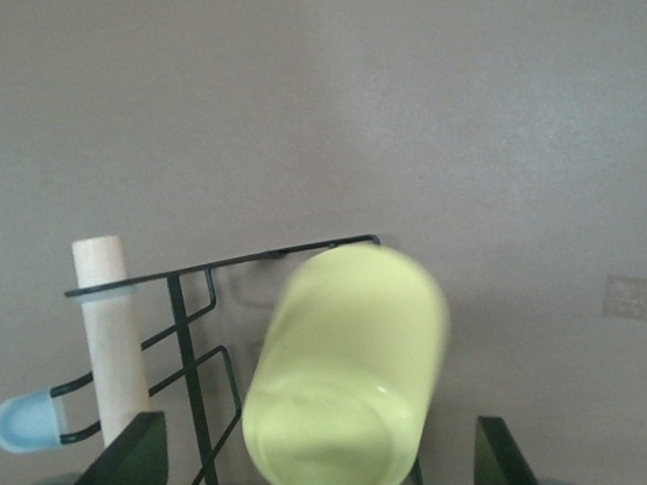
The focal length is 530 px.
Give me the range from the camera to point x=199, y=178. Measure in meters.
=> 0.333
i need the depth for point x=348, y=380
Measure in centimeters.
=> 15.9
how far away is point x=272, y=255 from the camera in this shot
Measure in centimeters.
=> 32.1
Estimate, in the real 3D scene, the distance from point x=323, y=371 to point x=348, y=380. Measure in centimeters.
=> 0.8
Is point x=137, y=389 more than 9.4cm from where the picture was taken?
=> Yes
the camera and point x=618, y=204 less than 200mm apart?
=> No
